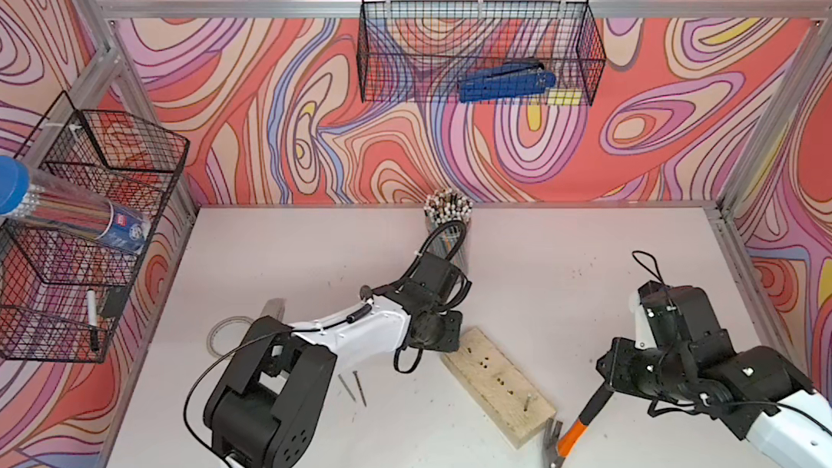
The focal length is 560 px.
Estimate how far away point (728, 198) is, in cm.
124.2
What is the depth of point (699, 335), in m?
0.586
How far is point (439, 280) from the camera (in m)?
0.799
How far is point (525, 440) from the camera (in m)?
0.892
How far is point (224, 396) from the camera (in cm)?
54.4
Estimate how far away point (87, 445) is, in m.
0.905
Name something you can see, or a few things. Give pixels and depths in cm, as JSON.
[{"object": "clear bottle blue cap", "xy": [4, 184], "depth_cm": 63.0}]
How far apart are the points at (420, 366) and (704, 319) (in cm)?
42.4
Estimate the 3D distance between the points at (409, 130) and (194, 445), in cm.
76.5
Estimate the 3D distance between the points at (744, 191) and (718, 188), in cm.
5.2
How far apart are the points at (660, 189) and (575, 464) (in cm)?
66.8
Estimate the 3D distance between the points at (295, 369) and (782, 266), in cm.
98.2
